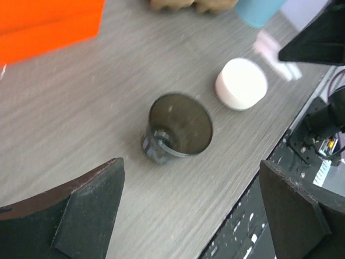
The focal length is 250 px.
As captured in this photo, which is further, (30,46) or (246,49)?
(246,49)

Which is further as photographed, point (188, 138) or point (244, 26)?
point (244, 26)

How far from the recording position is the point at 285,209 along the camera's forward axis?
0.102 m

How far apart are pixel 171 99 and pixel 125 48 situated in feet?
0.557

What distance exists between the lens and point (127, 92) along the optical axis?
41.7cm

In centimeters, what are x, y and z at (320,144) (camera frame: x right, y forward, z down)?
(33.2, 53.3, 3.3)

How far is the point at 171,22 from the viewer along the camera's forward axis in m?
0.515

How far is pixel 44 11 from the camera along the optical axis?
32.5 centimetres

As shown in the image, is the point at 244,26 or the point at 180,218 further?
the point at 244,26

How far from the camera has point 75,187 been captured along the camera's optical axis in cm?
10.1

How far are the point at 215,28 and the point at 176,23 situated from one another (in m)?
0.097

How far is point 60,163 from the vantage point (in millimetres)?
341

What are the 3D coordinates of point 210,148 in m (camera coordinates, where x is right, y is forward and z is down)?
(0.066, 0.434, 0.033)

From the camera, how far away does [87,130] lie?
14.55 inches

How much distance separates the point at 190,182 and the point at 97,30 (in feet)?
0.950

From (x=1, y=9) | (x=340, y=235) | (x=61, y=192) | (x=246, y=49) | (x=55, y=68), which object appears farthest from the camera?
(x=246, y=49)

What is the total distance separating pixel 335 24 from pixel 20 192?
1.338 feet

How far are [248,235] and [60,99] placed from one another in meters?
0.354

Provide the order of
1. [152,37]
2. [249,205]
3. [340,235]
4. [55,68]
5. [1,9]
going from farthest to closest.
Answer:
[152,37] → [249,205] → [55,68] → [1,9] → [340,235]

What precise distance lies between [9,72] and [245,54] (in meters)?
0.450

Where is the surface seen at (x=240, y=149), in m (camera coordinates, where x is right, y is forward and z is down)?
(0.126, 0.458, 0.036)

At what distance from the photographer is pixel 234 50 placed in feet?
1.827

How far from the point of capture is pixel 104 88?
15.93 inches
